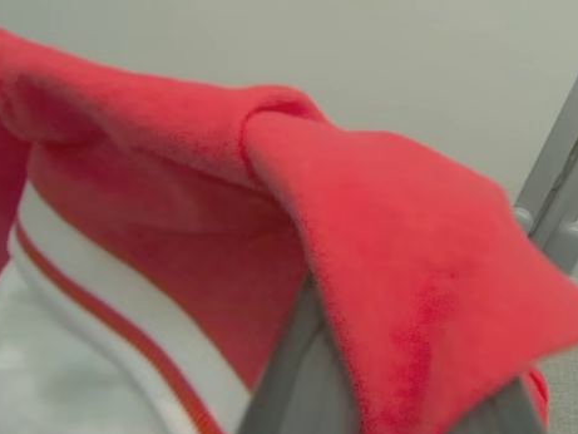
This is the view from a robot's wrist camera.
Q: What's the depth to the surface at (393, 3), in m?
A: about 0.623 meters
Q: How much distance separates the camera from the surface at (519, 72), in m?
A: about 0.620 meters
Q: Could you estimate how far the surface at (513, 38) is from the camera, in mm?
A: about 604 millimeters
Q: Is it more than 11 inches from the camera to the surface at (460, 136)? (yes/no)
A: yes
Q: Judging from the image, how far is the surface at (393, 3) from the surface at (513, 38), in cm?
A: about 13.1 centimeters
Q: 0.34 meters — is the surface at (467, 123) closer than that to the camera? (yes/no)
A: no
